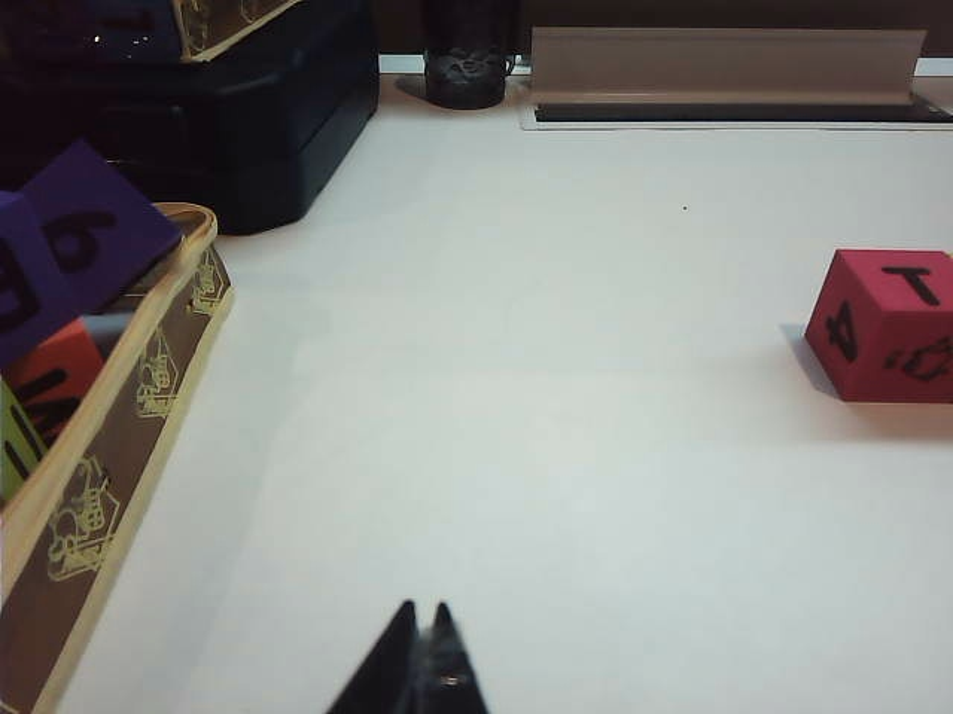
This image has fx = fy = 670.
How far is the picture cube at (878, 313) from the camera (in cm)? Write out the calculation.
Real size ≈ 6.9 cm
Edge pixels: (878, 250), (878, 402)
Size in the image = 402 - 250 = 152 px
Distance from the camera = focal length * real size / size in the image = 670 * 6.9 / 152 = 30.4 cm
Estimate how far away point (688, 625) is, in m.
0.219
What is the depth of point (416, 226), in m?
0.437
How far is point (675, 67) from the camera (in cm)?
64.2
